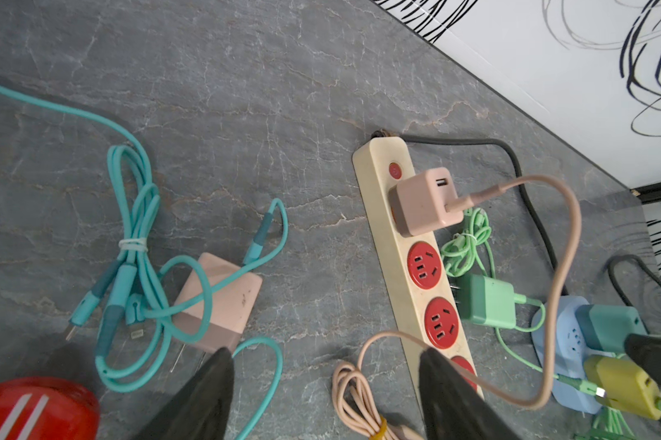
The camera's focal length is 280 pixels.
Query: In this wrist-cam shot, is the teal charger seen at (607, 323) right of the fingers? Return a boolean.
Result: true
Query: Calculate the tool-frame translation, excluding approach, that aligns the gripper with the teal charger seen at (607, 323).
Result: right 29.8 cm, down 15.4 cm
